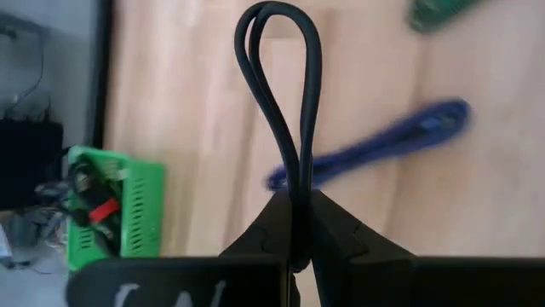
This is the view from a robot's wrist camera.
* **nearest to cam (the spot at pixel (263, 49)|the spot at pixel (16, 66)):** the spot at pixel (263, 49)
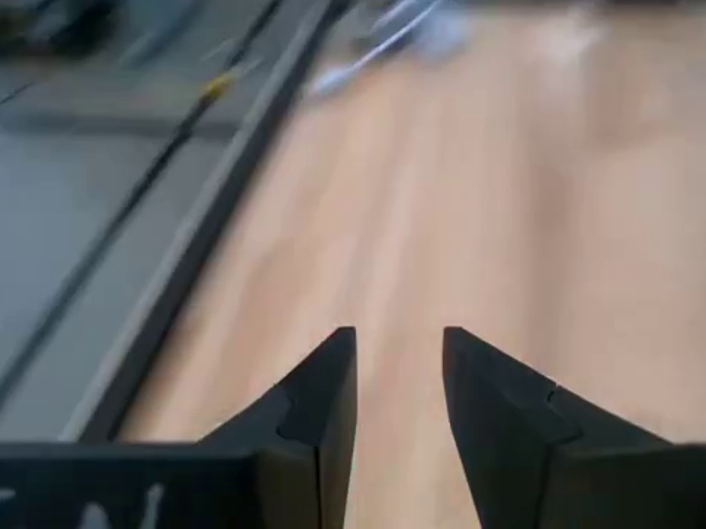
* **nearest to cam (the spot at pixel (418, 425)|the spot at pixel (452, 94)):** the spot at pixel (418, 425)
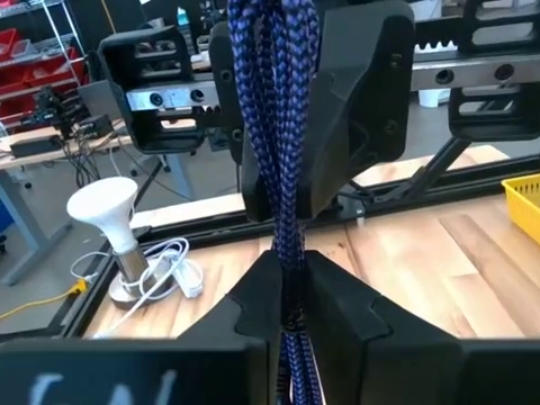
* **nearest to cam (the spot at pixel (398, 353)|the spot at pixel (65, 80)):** the spot at pixel (398, 353)
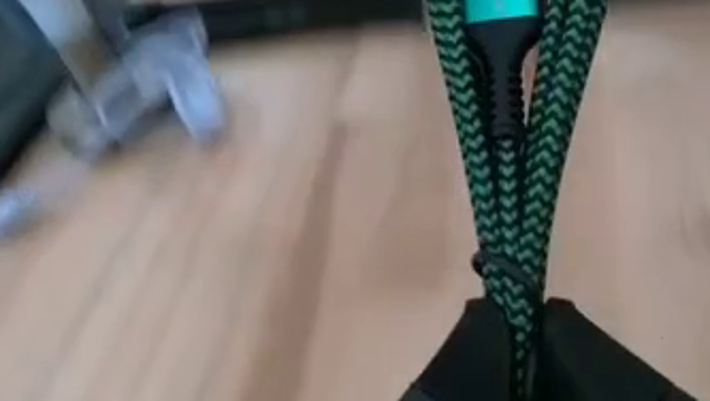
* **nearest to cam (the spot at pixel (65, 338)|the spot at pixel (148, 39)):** the spot at pixel (65, 338)
